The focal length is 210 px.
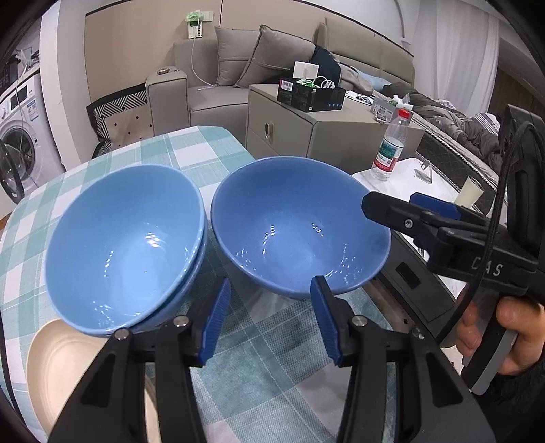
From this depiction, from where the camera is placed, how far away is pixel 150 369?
14.0 centimetres

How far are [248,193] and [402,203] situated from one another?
0.15 m

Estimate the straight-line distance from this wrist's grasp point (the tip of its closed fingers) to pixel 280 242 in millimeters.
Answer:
108

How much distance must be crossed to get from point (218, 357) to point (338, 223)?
0.628 feet

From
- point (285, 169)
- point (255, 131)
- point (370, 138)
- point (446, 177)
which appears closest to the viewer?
point (285, 169)

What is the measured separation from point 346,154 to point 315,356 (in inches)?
22.60

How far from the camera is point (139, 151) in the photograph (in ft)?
1.25

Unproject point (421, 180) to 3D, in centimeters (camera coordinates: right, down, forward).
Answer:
(57.3, -17.4, 62.8)

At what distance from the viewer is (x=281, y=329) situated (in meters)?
0.19

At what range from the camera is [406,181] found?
0.59m

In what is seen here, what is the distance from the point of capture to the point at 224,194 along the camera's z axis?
0.19 metres

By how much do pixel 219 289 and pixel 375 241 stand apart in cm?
15.0

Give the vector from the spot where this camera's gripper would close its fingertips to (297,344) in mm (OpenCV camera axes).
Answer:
(27, 82, 51)

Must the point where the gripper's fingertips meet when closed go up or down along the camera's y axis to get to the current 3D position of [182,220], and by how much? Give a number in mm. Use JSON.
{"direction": "up", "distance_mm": 40}

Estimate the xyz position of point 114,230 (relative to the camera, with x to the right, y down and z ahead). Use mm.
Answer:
(-178, 5, 191)

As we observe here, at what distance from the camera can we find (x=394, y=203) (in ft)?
0.36

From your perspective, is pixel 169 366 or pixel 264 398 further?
pixel 264 398

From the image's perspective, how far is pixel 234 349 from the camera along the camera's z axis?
0.17m

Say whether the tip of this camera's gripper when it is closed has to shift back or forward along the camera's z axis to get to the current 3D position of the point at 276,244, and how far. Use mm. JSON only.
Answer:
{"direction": "forward", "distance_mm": 104}

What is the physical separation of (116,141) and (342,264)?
183.3 centimetres

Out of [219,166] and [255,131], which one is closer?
[219,166]

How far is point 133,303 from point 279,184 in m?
0.21

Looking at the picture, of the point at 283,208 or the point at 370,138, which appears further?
the point at 370,138

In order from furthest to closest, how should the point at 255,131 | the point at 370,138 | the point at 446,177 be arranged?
the point at 446,177 → the point at 255,131 → the point at 370,138

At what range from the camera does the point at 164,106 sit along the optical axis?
0.72m

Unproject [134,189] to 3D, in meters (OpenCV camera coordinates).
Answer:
(-0.147, -0.039, 0.189)

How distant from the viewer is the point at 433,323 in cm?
37.2
